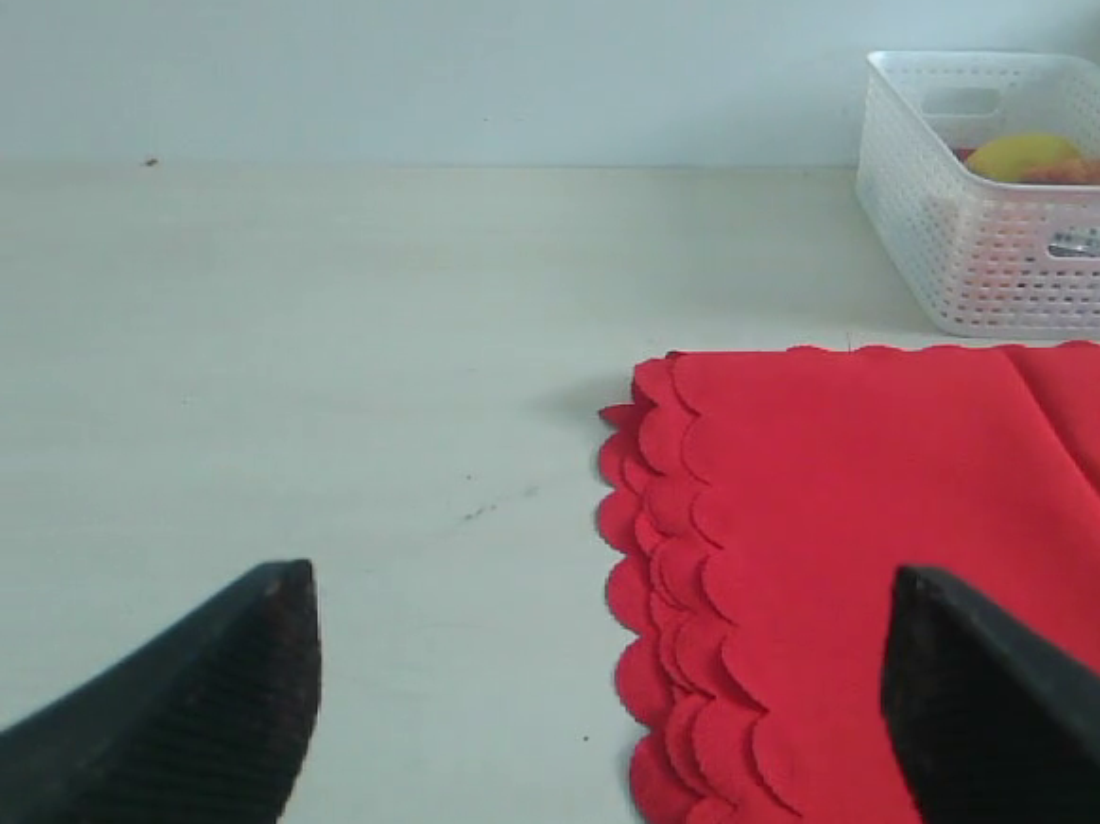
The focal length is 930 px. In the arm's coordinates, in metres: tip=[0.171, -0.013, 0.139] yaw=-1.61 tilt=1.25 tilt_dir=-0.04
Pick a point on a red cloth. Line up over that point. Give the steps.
Red cloth: at (1040, 471)
Where the gripper would land: below the picture
Gap right in the picture ≈ 0.183 m
Gap up in the picture ≈ 0.204 m
Picture right, in the arm's axes = (cos(yaw), sin(yaw)) = (cos(-1.61), sin(-1.61)) = (-0.039, -0.999)
Picture up, in the arm's axes = (-sin(yaw), cos(yaw)) = (0.999, -0.039)
Move = gap right × picture right + gap up × picture up = 0.183 × (-0.039, -0.999) + 0.204 × (0.999, -0.039) = (0.197, -0.191) m
Goal = tip + move = (0.171, -0.013) + (0.197, -0.191) = (0.368, -0.204) m
Length of the move = √(0.197² + (-0.191)²) = 0.274 m
Lined up to begin with (within 0.02 m)? 0.274 ≥ 0.02, so no
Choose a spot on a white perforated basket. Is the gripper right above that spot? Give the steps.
White perforated basket: at (1002, 261)
Where the gripper would land: below the picture
Gap right in the picture ≈ 0.198 m
Gap up in the picture ≈ 0.321 m
Picture right, in the arm's axes = (cos(yaw), sin(yaw)) = (cos(-1.61), sin(-1.61)) = (-0.039, -0.999)
Picture up, in the arm's axes = (-sin(yaw), cos(yaw)) = (0.999, -0.039)
Move = gap right × picture right + gap up × picture up = 0.198 × (-0.039, -0.999) + 0.321 × (0.999, -0.039) = (0.313, -0.210) m
Goal = tip + move = (0.171, -0.013) + (0.313, -0.210) = (0.484, -0.223) m
Length of the move = √(0.313² + (-0.210)²) = 0.377 m
Lined up (within 0.02 m)? 0.377 ≥ 0.02, so no
